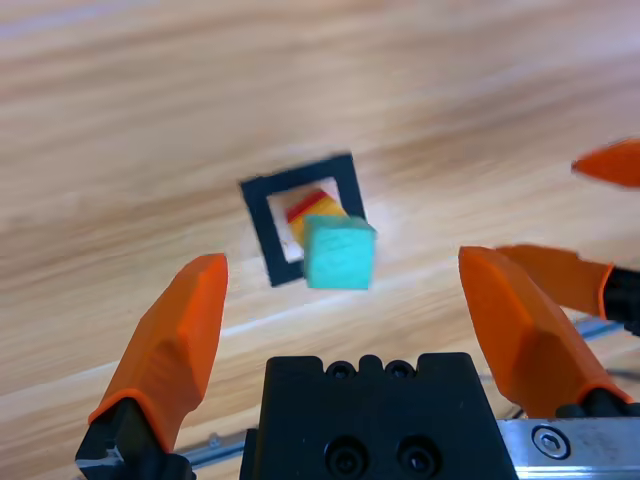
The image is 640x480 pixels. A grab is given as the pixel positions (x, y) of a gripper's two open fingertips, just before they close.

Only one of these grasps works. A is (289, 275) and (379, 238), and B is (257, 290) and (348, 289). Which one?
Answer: A

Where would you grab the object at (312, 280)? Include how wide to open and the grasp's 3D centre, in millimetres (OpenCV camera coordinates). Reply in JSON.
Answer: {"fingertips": [[286, 246], [377, 246]], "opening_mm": 64, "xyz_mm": [10, 2, 273]}

